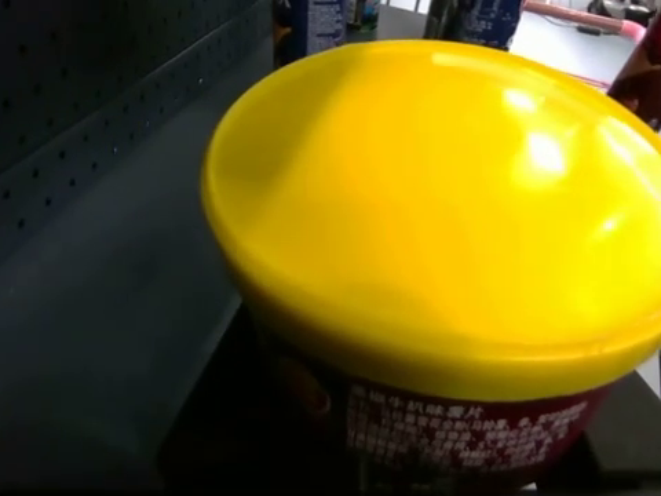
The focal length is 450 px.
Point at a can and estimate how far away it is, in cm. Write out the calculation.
Location: (318, 35)
Endpoints: (273, 33), (344, 33)
Size in the image = 344 − 273 = 71 px
Actual size ≈ 6.2 cm
Distance = focal length × actual size / size in the image = 450 × 6.2 / 71 = 39.3 cm
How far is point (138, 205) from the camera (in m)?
0.35
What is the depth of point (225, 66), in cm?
48.8
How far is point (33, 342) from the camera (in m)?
0.26
